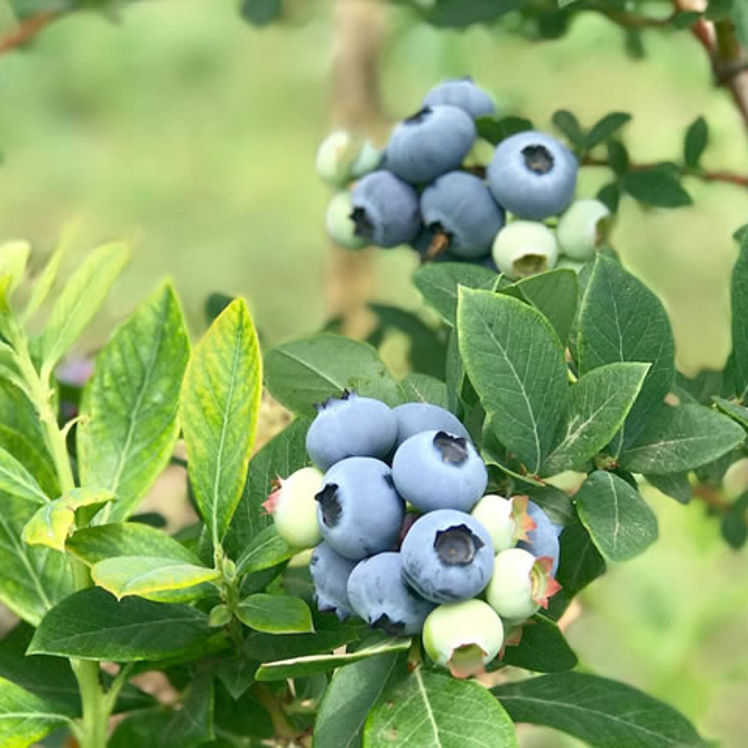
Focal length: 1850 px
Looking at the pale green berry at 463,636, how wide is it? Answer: Close to 0.5 inches.
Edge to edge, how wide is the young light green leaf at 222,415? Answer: Looks like 0.5 inches.
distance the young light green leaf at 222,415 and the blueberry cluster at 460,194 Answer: Roughly 3.6 inches.
